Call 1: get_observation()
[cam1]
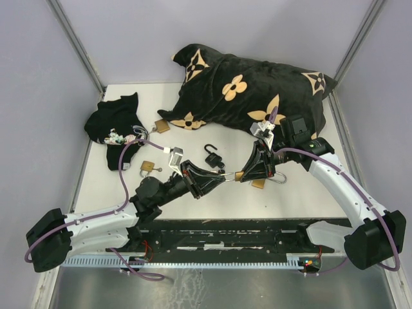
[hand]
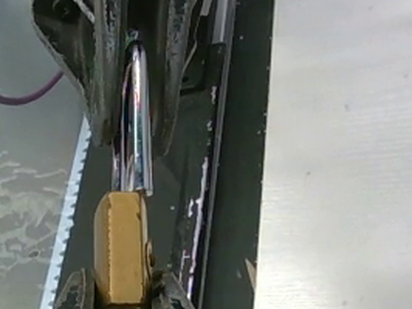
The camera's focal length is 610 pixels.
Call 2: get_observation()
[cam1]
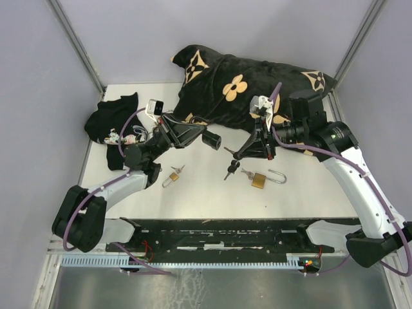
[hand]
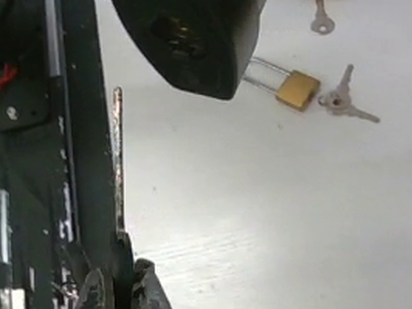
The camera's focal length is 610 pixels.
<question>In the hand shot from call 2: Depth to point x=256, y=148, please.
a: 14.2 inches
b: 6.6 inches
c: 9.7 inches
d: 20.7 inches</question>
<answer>d</answer>
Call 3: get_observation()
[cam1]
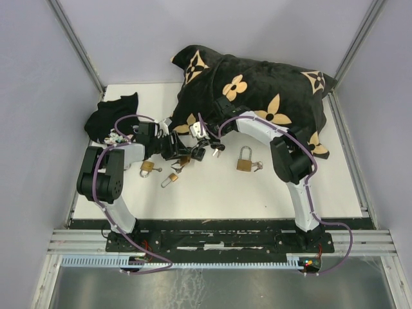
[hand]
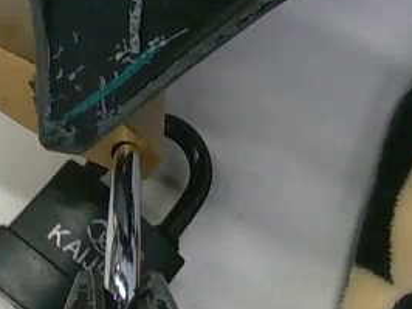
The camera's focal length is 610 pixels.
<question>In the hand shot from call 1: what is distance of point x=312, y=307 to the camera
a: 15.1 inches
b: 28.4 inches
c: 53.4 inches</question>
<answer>a</answer>
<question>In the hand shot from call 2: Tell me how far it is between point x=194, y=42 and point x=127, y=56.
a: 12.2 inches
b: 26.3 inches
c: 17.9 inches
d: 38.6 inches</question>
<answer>c</answer>
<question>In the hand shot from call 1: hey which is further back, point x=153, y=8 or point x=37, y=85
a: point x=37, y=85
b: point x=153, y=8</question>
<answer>a</answer>
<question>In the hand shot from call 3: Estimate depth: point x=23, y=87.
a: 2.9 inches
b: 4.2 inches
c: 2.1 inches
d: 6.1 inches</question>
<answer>d</answer>
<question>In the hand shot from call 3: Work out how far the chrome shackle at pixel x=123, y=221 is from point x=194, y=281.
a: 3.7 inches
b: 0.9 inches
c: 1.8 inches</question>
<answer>a</answer>
